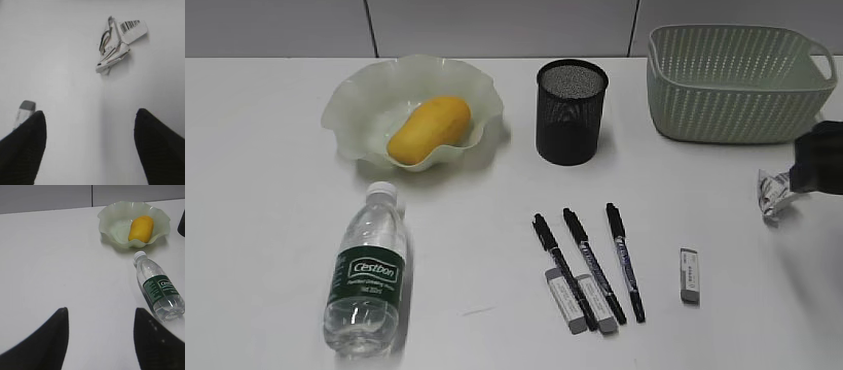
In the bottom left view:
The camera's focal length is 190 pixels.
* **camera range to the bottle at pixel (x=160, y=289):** 38 cm.
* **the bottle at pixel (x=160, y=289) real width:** 7 cm.
